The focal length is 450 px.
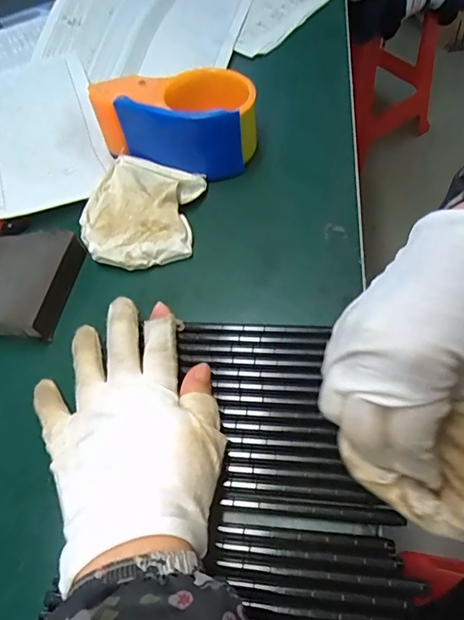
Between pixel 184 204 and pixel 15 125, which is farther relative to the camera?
pixel 15 125

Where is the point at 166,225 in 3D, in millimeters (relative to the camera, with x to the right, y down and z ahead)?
(-49, -62, 330)

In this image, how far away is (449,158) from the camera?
144.0cm

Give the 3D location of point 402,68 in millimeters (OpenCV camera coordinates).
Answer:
(573, -811, 1501)

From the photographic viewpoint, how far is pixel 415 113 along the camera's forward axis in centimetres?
147.1

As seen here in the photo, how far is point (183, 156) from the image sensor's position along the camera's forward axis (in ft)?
1.205

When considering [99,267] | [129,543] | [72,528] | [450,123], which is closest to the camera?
[129,543]

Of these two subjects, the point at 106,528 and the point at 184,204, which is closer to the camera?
the point at 106,528

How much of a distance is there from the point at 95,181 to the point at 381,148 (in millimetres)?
1341

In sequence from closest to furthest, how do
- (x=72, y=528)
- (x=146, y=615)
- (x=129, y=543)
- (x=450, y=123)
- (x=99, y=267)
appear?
1. (x=146, y=615)
2. (x=129, y=543)
3. (x=72, y=528)
4. (x=99, y=267)
5. (x=450, y=123)

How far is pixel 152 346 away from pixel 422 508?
0.169m

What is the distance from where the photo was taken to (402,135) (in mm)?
1490

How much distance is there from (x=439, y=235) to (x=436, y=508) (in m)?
0.126

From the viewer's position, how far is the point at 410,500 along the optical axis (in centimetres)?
20.9

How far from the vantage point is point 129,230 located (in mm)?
331

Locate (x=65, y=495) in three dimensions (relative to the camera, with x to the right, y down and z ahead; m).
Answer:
(-0.084, 0.094, 0.225)

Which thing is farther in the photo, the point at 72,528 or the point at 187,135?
the point at 187,135

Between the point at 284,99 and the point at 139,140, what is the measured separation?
0.536ft

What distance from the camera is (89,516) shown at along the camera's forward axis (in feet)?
0.675

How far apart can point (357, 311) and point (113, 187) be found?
0.251m

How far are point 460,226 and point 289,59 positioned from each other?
35.2cm

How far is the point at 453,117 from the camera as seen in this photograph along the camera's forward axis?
1459mm

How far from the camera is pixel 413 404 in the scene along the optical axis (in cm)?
18.3
